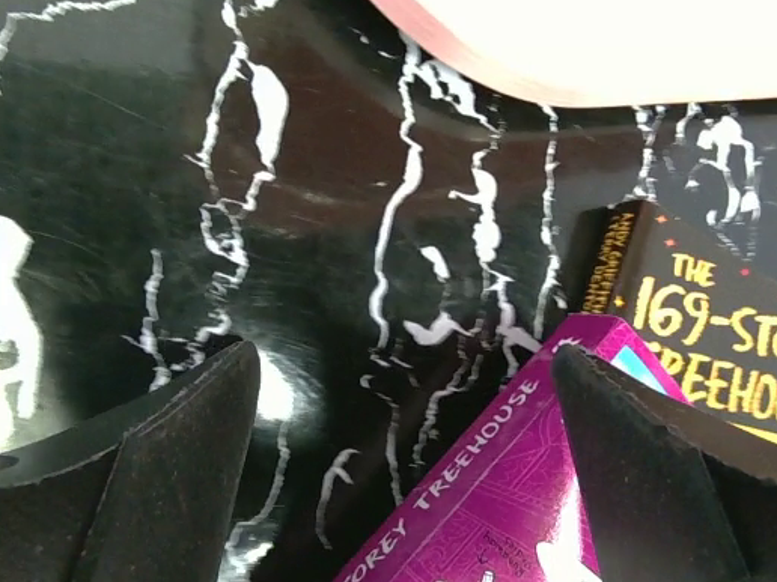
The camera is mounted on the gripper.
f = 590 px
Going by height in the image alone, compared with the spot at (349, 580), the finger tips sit higher.
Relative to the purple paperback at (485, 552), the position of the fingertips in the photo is higher.
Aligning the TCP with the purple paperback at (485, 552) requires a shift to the right.
